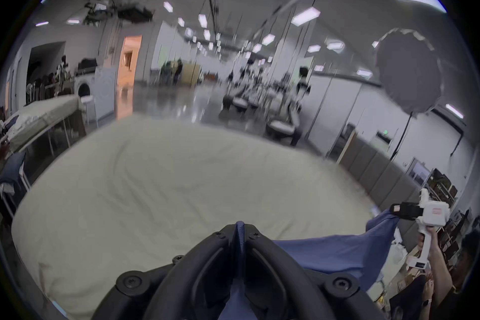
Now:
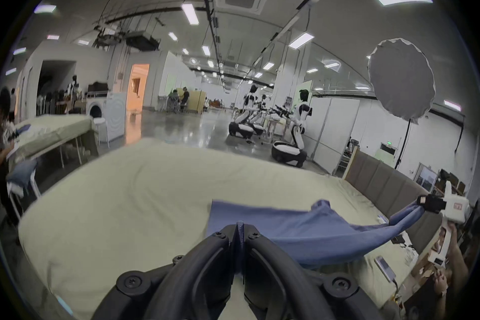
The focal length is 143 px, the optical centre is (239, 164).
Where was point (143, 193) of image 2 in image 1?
[127, 179]
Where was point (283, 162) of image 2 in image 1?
[277, 140]
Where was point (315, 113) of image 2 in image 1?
[313, 92]
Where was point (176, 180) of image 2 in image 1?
[162, 161]
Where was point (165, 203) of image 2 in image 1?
[149, 188]
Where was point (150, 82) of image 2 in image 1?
[142, 55]
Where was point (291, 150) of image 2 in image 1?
[285, 129]
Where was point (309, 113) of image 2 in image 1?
[307, 92]
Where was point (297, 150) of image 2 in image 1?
[292, 129]
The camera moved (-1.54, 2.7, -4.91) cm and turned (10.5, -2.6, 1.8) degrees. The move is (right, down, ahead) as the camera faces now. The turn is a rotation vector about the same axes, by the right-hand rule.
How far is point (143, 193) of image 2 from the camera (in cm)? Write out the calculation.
In image 1: (127, 179)
Lens distortion: too large to triangulate
Depth ≈ 44.4 cm
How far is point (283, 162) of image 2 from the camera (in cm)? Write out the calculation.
In image 1: (277, 140)
Lens distortion: small
Corrected for the turn = (277, 140) rotated by (-10.5, 2.6, -1.8) degrees = (283, 165)
Parallax in y = 165 - 162 = 3 px, too small to triangulate
Depth ≈ 275.7 cm
